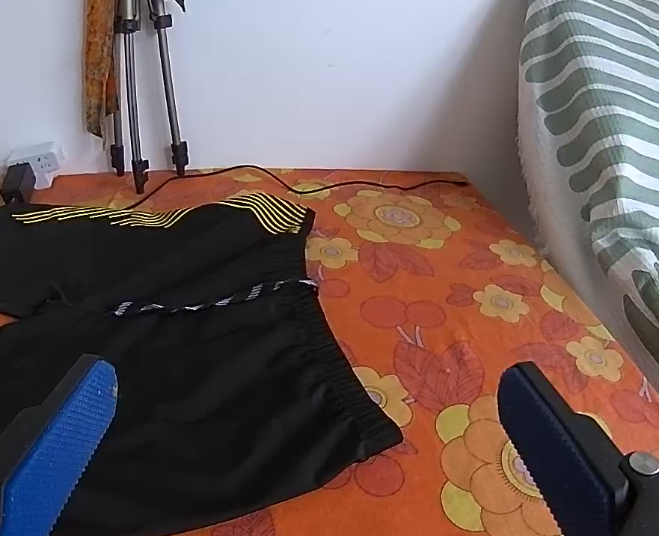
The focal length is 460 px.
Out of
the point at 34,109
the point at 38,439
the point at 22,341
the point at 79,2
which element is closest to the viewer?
the point at 38,439

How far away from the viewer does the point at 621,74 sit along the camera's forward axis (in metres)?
0.562

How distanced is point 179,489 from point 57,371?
158 mm

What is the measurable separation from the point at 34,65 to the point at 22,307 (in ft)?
1.483

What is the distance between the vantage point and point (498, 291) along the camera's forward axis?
51.0cm

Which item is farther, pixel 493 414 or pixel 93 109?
pixel 93 109

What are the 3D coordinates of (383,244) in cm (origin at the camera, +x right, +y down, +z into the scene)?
(6.8, -2.9, 58.1)

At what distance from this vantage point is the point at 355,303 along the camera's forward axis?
472 millimetres

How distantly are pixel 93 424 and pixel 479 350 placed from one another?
0.386 metres

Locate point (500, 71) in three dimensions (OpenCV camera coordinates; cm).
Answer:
(30.9, -34.3, 73.2)

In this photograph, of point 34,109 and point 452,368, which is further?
point 34,109

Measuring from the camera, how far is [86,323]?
1.266ft

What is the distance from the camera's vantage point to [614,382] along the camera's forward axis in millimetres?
386

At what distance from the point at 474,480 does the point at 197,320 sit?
275mm

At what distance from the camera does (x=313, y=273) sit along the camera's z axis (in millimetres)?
512

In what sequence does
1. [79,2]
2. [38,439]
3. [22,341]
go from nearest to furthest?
[38,439] < [22,341] < [79,2]

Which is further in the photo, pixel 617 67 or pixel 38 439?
pixel 617 67

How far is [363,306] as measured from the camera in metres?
0.471

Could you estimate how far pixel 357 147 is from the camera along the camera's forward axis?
0.775m

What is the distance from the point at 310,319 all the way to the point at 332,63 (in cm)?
45.7

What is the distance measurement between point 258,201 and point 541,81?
0.462 meters

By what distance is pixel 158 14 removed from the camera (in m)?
0.569

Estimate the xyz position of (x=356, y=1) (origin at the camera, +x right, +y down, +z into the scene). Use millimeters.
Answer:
(47, -413, 634)
